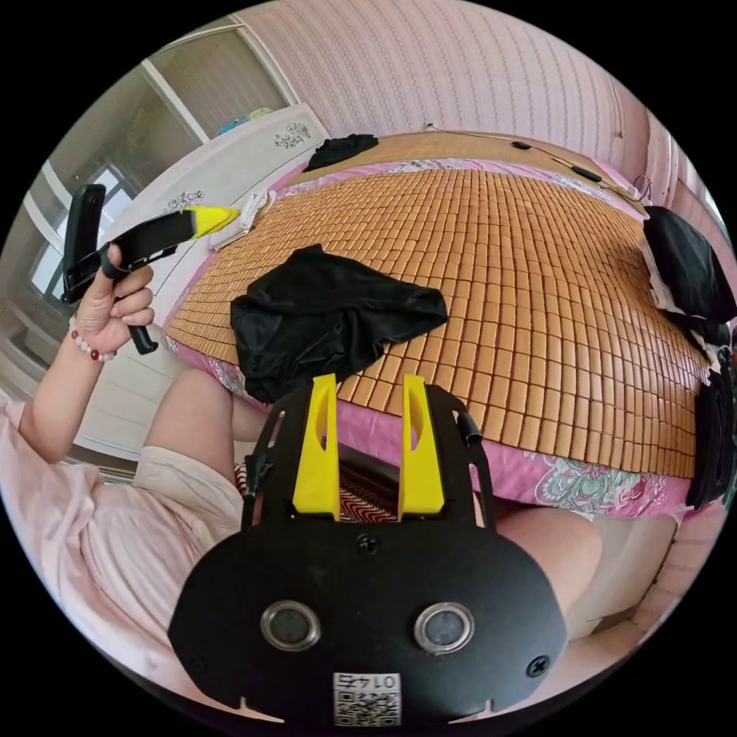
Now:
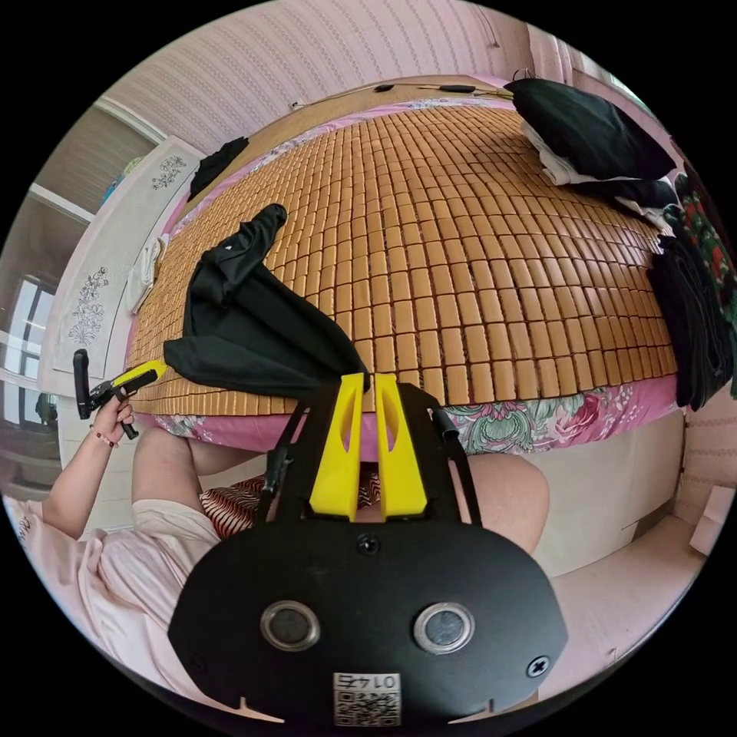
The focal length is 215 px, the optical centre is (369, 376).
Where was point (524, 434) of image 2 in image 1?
[600, 496]
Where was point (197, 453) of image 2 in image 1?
[238, 414]
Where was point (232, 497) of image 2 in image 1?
hidden
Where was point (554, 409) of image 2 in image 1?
[623, 481]
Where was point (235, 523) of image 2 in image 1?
hidden
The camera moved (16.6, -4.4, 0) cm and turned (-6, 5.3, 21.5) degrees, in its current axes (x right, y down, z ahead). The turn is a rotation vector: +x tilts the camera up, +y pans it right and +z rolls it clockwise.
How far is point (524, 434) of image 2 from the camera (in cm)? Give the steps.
Match in image 1: (600, 496)
Lens distortion: too large to triangulate
Estimated depth ≈ 19.8 cm
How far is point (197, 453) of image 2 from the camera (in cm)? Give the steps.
Match in image 1: (238, 414)
Lens distortion: too large to triangulate
Estimated depth ≈ 47.7 cm
